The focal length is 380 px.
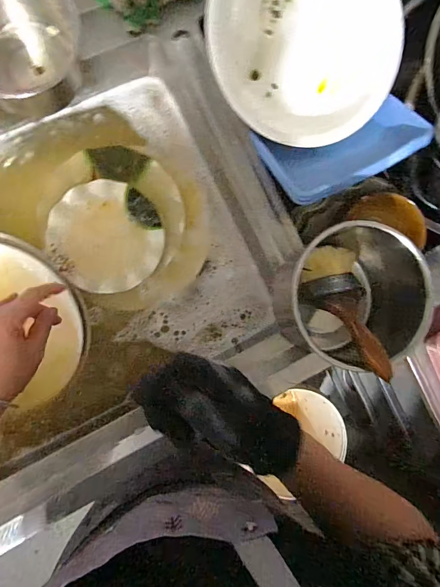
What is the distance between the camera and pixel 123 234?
0.56 meters

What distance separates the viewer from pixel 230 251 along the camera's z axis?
0.58m

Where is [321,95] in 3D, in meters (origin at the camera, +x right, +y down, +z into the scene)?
(0.145, -0.284, 0.548)

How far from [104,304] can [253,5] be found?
17.55 inches

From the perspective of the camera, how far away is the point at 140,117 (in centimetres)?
56.3

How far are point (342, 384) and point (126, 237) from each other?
112.8cm

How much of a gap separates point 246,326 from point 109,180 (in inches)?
11.55

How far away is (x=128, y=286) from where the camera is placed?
1.850 ft

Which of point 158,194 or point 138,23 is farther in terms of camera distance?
point 158,194

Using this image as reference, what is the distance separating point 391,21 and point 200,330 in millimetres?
485

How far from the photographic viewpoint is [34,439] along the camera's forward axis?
1.727 feet

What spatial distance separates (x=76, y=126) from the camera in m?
0.55

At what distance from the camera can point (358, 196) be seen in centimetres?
49.5

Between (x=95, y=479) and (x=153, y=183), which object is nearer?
(x=95, y=479)

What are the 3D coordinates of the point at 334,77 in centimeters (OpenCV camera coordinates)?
(16.2, -30.7, 54.1)

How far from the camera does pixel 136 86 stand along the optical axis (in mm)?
556

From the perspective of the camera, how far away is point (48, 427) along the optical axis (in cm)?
53.2

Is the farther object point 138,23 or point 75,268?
point 75,268

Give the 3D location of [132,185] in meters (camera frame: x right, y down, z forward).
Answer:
(-0.129, -0.159, 0.561)

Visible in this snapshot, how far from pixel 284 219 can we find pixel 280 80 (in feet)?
0.69

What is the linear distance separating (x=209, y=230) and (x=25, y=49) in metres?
0.31
